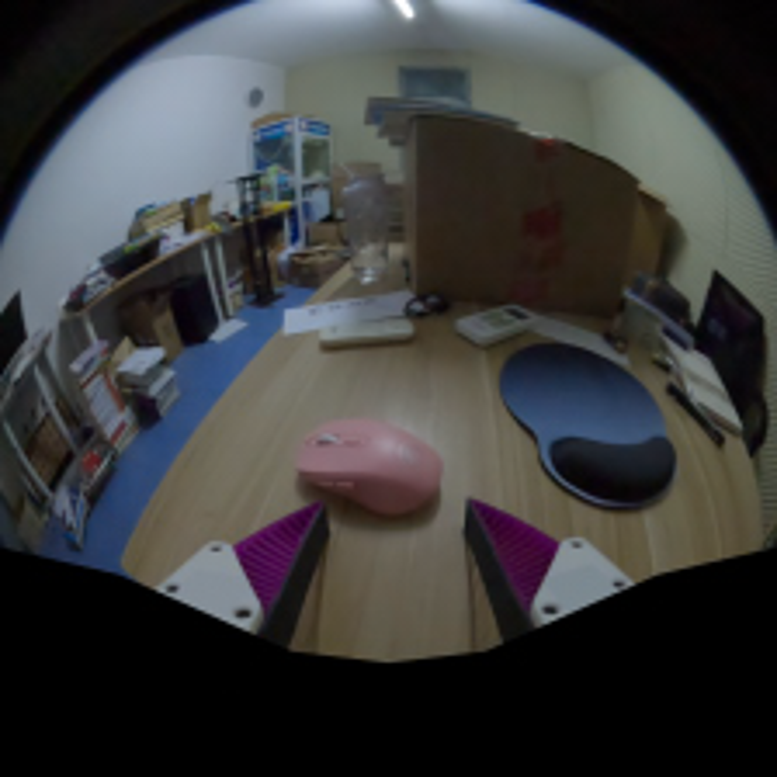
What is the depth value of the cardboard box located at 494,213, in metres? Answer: About 0.38m
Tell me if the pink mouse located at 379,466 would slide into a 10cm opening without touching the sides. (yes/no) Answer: Yes
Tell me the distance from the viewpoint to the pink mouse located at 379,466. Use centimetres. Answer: About 19cm
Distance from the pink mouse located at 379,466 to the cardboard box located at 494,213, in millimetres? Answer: About 399mm
